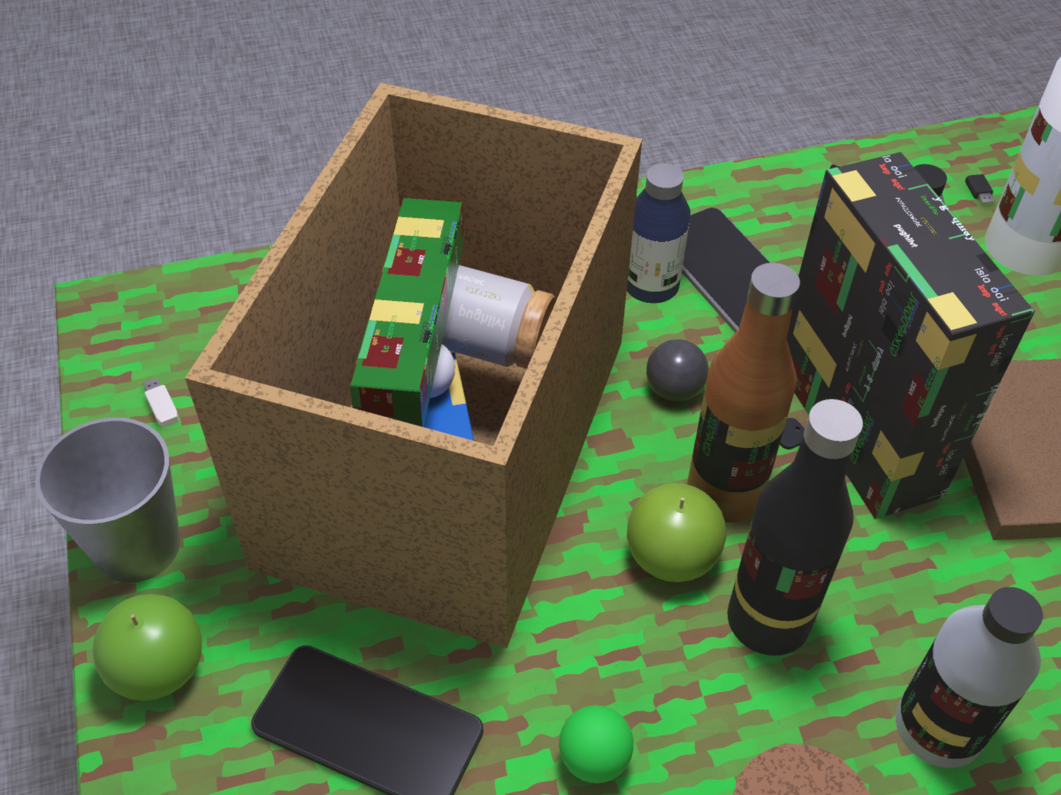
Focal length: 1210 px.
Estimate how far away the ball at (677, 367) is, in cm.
95.6
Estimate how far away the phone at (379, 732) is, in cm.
82.6
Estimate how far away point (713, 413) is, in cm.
83.7
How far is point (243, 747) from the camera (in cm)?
80.2
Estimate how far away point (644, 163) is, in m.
2.183
